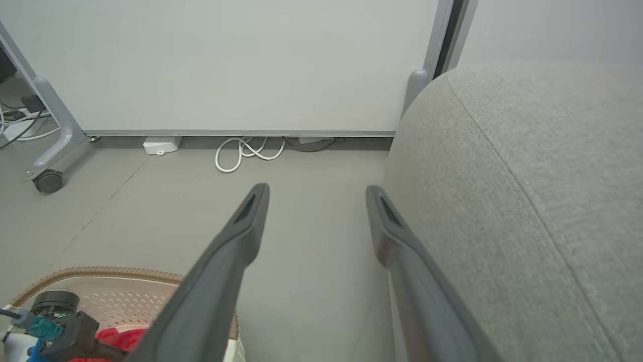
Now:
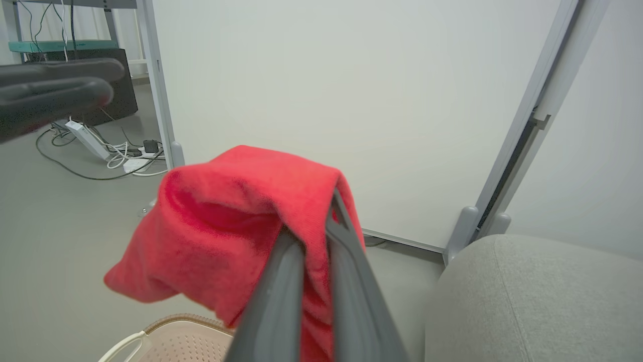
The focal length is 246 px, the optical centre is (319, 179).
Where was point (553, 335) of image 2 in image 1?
[548, 142]
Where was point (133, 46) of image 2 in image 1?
out of view
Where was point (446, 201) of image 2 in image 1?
[390, 70]
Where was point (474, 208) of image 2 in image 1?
[422, 71]
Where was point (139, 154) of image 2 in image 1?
[21, 115]
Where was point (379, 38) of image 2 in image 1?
out of view
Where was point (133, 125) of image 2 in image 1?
[14, 89]
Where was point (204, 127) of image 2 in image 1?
[59, 42]
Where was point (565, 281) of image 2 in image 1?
[546, 83]
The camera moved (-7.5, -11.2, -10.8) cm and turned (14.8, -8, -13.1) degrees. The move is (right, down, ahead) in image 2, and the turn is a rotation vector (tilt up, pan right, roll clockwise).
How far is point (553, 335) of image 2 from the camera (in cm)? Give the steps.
In image 1: (548, 142)
Lens distortion: too large to triangulate
Depth by eye: about 23.9 cm
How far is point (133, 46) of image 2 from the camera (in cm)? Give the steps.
In image 1: out of view, so can't triangulate
Depth by eye: about 218.5 cm
